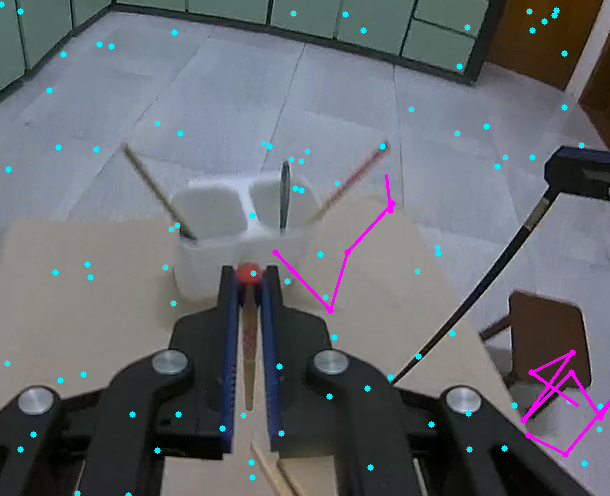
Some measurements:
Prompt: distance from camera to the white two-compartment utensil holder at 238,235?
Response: Roughly 40.1cm from the viewpoint.

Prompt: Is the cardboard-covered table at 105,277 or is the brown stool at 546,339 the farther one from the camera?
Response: That would be the brown stool.

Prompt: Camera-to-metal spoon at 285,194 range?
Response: I'd say 45.1cm.

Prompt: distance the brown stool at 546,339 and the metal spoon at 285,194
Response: Straight line: 79.7cm.

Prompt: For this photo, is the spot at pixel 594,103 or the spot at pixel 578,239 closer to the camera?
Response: The spot at pixel 578,239, it seems.

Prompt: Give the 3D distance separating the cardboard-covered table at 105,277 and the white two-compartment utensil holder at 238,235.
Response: Best guess: 18.8cm.

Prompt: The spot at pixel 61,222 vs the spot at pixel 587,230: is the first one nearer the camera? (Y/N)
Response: Y

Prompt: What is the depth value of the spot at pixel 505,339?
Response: Approximately 116.2cm.

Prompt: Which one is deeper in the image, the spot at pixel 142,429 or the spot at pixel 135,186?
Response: It would be the spot at pixel 135,186.

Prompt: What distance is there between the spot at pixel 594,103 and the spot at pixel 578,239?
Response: About 163.5cm.

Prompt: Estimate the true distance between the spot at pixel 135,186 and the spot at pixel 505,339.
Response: Close to 121.2cm.

